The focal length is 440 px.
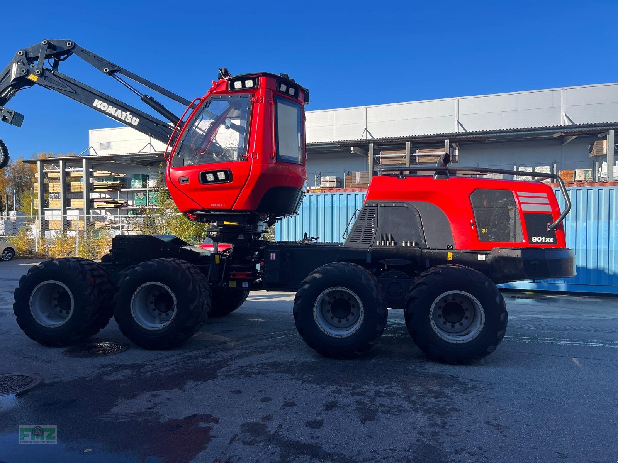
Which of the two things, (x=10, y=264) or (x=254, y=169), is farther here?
(x=10, y=264)

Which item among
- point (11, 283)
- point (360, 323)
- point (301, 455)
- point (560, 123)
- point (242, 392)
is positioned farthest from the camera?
point (560, 123)

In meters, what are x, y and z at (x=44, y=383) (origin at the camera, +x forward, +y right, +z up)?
(4.77, -2.87, -1.65)

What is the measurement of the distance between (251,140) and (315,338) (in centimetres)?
270

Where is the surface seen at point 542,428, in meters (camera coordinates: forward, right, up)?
(3.74, 1.99, -1.68)

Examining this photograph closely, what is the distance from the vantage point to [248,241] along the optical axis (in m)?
6.62

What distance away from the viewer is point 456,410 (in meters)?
4.09

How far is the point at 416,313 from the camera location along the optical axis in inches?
207

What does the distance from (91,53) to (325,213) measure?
28.0 ft

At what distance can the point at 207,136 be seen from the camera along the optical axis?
6.09 meters

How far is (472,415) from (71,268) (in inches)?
211

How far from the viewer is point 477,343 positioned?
205 inches

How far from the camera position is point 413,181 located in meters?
5.77

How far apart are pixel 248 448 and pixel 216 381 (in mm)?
1534

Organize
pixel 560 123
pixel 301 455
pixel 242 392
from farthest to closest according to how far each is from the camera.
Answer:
pixel 560 123
pixel 242 392
pixel 301 455

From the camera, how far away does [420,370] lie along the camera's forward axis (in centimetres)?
520

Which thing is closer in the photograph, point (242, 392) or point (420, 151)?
point (242, 392)

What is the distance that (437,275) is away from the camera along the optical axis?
528 centimetres

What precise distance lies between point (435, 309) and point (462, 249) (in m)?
0.89

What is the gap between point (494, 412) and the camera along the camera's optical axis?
405cm

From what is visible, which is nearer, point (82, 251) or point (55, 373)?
point (55, 373)

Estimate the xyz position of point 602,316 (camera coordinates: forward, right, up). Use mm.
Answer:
(8906, 5951, -1736)

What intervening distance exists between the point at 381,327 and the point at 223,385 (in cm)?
195
